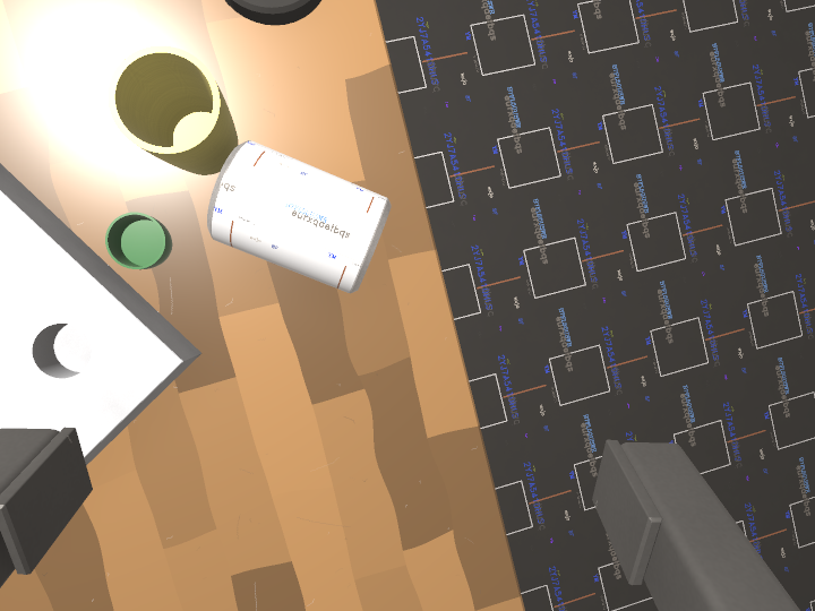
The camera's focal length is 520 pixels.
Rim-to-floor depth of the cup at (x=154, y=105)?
9 centimetres.
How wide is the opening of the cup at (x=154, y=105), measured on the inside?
6 centimetres.
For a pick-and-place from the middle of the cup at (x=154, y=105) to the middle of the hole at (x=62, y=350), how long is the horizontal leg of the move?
17 centimetres.
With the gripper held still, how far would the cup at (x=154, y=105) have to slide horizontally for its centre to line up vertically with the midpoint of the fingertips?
18 centimetres.
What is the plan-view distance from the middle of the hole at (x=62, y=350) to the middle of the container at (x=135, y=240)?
8 centimetres.
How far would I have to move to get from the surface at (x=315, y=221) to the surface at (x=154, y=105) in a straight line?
14 centimetres.
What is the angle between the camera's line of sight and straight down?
7 deg.
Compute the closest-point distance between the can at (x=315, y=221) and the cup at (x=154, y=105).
1 centimetre.
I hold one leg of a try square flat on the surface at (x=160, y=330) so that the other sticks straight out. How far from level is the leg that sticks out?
1 deg.
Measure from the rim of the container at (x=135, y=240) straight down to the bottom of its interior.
2 centimetres.
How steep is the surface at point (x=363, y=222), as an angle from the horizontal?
16 deg.
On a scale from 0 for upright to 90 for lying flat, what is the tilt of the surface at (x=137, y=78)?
2 deg.
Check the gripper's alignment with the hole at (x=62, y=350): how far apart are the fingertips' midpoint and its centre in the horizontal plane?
19 centimetres.
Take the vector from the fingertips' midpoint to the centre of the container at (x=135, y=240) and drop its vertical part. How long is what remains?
16 centimetres.
